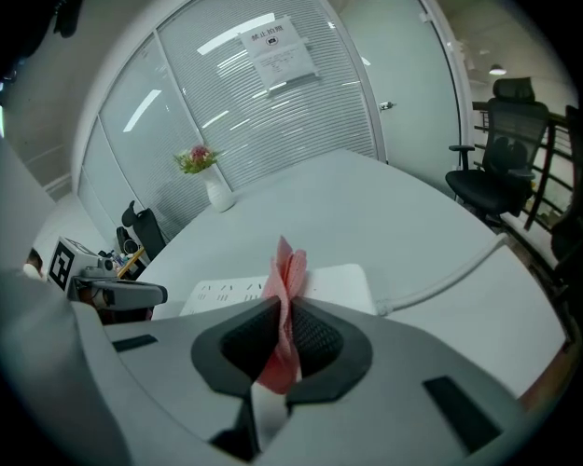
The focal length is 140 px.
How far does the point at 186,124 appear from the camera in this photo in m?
0.730

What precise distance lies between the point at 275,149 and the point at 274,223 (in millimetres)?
758

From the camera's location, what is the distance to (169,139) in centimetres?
78.1

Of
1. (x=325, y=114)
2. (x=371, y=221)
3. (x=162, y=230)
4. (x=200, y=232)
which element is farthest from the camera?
(x=162, y=230)

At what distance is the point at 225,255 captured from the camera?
0.293m

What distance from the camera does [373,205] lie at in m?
0.231

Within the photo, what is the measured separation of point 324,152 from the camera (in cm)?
84.6

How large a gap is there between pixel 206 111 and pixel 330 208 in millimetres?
1119

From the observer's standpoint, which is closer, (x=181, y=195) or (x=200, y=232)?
(x=200, y=232)

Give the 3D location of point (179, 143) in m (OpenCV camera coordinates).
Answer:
(-0.888, -0.704, 0.815)

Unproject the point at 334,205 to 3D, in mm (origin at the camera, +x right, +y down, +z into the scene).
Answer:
(89, -57, 281)

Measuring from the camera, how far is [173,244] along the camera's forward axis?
1.803ft

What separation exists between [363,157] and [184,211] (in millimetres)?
1528

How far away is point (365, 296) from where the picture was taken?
4.01 inches

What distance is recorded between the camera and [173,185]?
3.358 feet

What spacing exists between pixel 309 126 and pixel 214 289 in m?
0.985

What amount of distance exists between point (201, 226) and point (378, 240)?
665 mm

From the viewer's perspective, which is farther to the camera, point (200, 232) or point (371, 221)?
point (200, 232)

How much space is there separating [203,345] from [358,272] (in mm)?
122

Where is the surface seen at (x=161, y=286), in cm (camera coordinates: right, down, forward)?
(-18.2, 7.7, 14.9)

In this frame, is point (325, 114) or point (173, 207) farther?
point (173, 207)

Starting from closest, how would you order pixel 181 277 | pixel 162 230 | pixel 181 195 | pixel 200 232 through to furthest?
1. pixel 181 277
2. pixel 200 232
3. pixel 181 195
4. pixel 162 230

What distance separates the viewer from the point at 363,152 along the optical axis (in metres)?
0.830
